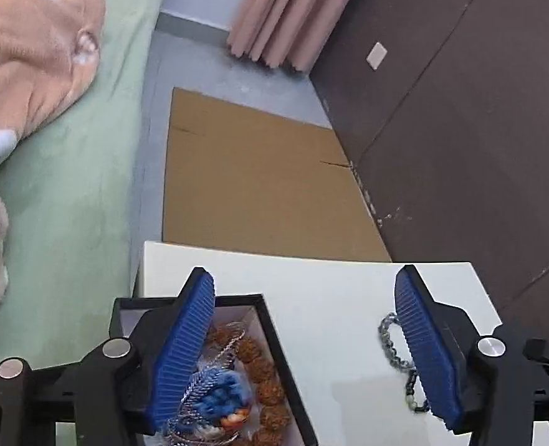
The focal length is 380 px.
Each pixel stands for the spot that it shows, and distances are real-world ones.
Euclidean the spot at (x=98, y=137)–the spot at (x=463, y=336):
16 inches
the spot at (x=124, y=181) compared to the spot at (x=506, y=260), nearer:
the spot at (x=124, y=181)
farther item, the spot at (x=356, y=299) vs the spot at (x=399, y=106):
the spot at (x=399, y=106)
more distant: the spot at (x=119, y=138) or the spot at (x=463, y=336):
the spot at (x=119, y=138)
